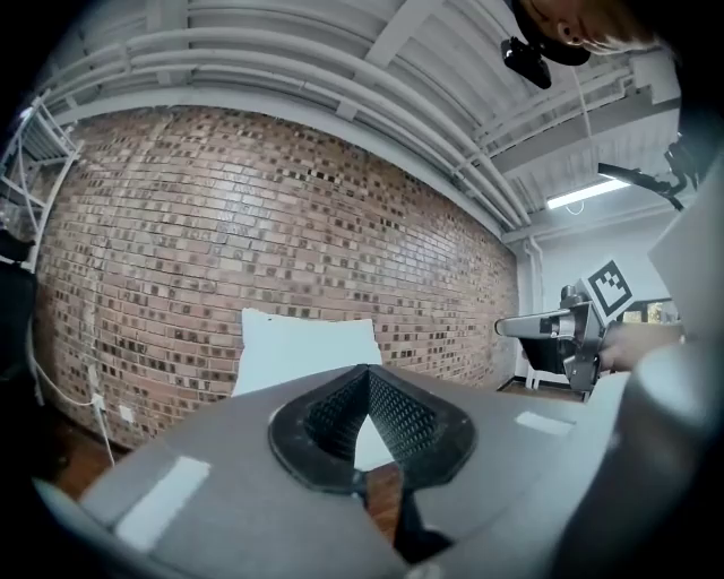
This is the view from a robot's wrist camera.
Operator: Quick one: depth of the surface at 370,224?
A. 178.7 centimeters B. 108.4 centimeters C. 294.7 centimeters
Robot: B
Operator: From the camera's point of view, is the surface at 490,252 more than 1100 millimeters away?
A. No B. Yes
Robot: B
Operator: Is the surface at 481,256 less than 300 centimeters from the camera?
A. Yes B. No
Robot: A
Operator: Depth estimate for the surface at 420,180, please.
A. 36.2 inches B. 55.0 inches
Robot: B
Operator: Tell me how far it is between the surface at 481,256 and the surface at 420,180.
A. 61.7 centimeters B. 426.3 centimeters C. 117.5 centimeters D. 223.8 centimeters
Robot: C
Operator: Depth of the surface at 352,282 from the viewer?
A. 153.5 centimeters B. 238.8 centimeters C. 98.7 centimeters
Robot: C
